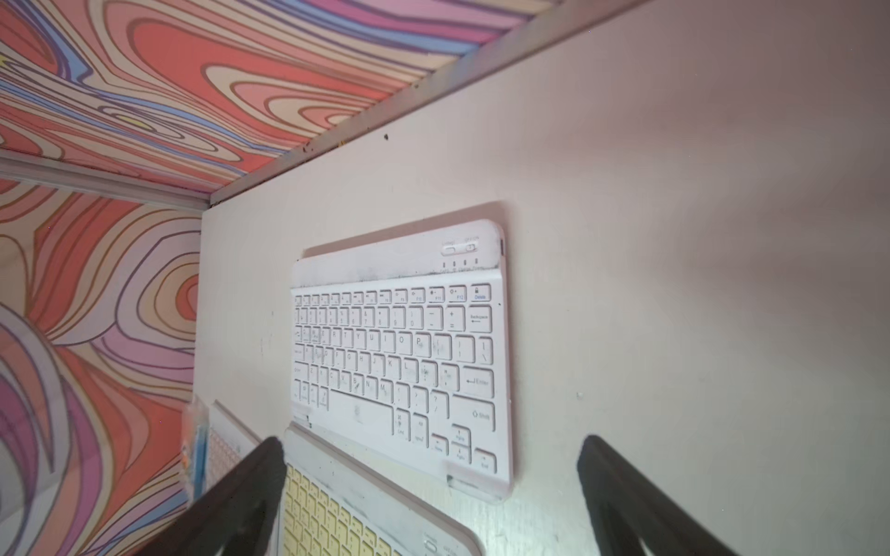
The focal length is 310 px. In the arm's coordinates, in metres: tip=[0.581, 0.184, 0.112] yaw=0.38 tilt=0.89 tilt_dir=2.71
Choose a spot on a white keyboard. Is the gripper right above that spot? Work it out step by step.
White keyboard: at (403, 369)
Spot straight below the gripper: (547, 398)
Offset right in the image ≈ -0.097 m
Offset up in the image ≈ 0.008 m
Image right, in the arm's axes = (cos(yaw), sin(yaw)) = (cos(0.38), sin(0.38)) = (0.929, 0.371)
Image up, in the arm's axes = (-sin(yaw), cos(yaw)) = (-0.371, 0.929)
Move = offset right × image right + offset up × image up = -0.097 × (0.929, 0.371) + 0.008 × (-0.371, 0.929) = (-0.093, -0.029) m
Goal = tip + move = (0.581, 0.184) + (-0.093, -0.029) = (0.488, 0.155) m
Length of the move = √((-0.093)² + (-0.029)²) = 0.097 m
Lined up (within 0.02 m)? 0.097 ≥ 0.02, so no
